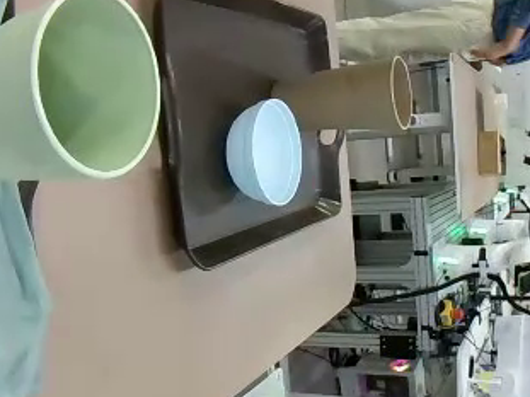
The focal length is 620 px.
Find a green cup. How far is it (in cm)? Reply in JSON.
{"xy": [21, 87], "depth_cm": 22.0}
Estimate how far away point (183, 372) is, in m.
0.587
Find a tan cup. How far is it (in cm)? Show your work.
Pixel: (343, 96)
Endpoints: (337, 68), (348, 132)
Apparent size = √((348 − 337)² + (132 − 68)²) = 65 px
Actual size ≈ 7.7 cm
Depth = focal length × actual size / apparent size = 620 × 7.7 / 65 = 73.4 cm
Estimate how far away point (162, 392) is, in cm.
55.8
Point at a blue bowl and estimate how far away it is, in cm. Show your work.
Pixel: (266, 150)
Endpoints: (264, 101), (264, 203)
Apparent size = 203 − 101 = 102 px
Actual size ≈ 10.5 cm
Depth = focal length × actual size / apparent size = 620 × 10.5 / 102 = 63.8 cm
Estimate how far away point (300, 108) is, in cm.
71.9
